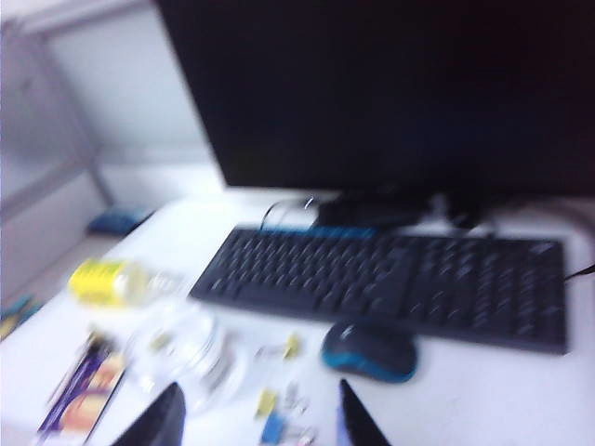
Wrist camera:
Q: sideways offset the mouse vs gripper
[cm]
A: Just about 7.3 cm to the right.
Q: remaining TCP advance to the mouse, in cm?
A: 21.8 cm forward.
